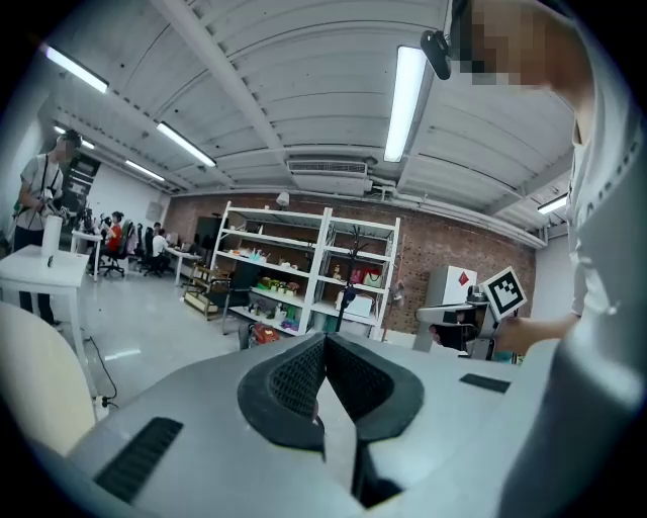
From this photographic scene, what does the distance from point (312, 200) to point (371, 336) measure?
9.223 ft

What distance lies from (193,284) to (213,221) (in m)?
1.577

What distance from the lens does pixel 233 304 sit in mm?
1814

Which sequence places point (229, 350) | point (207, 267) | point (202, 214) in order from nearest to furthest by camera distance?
1. point (229, 350)
2. point (207, 267)
3. point (202, 214)

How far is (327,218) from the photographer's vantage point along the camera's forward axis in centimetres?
218.5

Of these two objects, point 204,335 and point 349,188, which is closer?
point 204,335

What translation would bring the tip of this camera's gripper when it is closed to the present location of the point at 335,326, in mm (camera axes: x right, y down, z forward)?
(137, 982, 2069)

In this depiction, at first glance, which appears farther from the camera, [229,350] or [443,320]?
[229,350]

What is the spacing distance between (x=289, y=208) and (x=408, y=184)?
241.8 centimetres

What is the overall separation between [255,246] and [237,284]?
3.984 feet

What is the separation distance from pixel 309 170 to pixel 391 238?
176.6cm

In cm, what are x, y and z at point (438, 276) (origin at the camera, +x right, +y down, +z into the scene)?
(175.7, 29.9, 205.9)

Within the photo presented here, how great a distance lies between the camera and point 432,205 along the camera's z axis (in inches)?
88.50

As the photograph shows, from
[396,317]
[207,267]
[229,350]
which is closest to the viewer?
[229,350]

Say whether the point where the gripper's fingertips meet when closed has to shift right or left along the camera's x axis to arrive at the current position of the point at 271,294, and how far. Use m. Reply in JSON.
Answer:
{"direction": "left", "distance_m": 0.837}

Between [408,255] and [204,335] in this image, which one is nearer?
[204,335]

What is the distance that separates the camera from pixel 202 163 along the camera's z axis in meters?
2.446

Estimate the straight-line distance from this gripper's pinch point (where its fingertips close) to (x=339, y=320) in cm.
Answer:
184.6

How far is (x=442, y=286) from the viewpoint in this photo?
6.142 feet

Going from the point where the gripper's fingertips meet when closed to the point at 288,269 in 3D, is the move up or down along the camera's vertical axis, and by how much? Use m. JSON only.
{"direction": "down", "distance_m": 0.124}

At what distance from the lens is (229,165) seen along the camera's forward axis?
2.872m

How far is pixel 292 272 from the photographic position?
2.193 metres

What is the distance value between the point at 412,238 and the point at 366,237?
0.863 metres

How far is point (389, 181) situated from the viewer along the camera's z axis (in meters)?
2.296

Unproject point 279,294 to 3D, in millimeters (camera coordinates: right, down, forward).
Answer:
(-728, 592, 2325)

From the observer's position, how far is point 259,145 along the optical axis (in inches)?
85.92

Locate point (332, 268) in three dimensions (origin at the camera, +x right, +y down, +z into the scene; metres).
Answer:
(0.119, 0.198, 2.725)
